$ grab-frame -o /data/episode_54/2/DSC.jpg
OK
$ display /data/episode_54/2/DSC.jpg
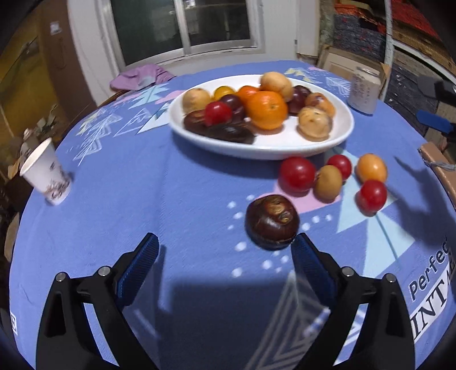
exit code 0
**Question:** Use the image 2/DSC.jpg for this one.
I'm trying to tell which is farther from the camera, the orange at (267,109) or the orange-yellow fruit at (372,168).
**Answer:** The orange.

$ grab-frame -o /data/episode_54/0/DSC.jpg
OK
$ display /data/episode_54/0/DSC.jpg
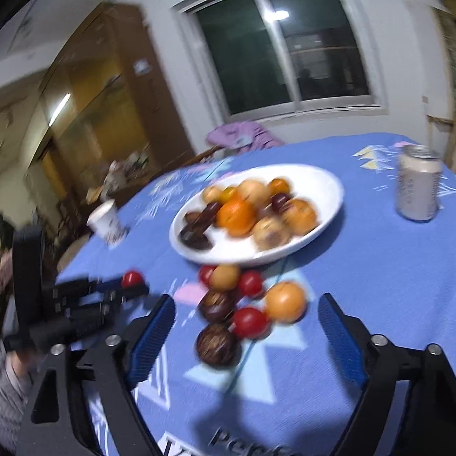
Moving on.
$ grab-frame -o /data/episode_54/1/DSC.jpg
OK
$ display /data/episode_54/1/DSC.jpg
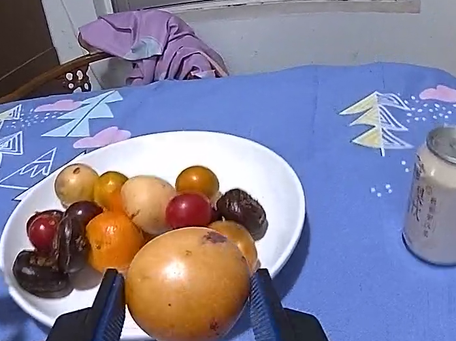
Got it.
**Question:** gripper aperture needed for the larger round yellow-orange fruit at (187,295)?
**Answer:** About 3.6cm.

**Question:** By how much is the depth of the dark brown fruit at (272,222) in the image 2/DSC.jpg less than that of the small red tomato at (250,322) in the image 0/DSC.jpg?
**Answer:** 6.2cm.

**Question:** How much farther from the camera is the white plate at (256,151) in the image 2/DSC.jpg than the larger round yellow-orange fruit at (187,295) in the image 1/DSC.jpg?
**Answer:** 2.5cm.

